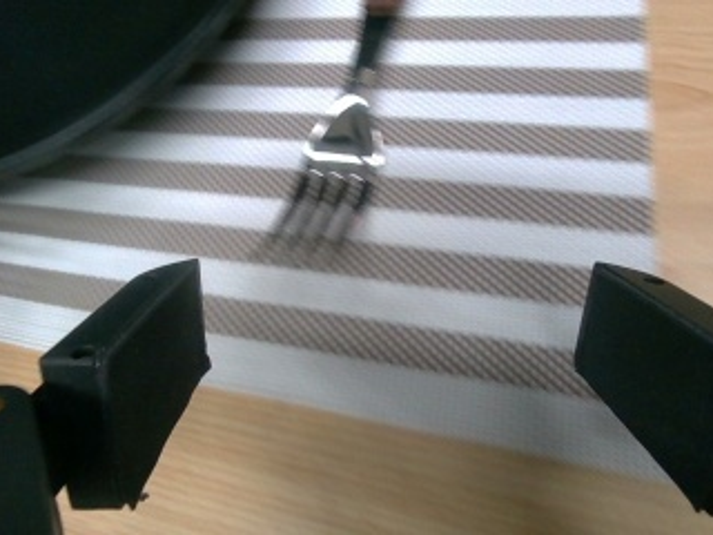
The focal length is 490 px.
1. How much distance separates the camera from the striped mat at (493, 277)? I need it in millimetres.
I'd say 131 mm.
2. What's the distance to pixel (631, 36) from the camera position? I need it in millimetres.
The depth is 155 mm.
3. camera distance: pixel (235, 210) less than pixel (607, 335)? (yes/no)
No.
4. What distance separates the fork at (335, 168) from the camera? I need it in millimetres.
Maybe 154 mm.
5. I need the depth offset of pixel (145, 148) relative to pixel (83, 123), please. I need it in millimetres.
30 mm farther.
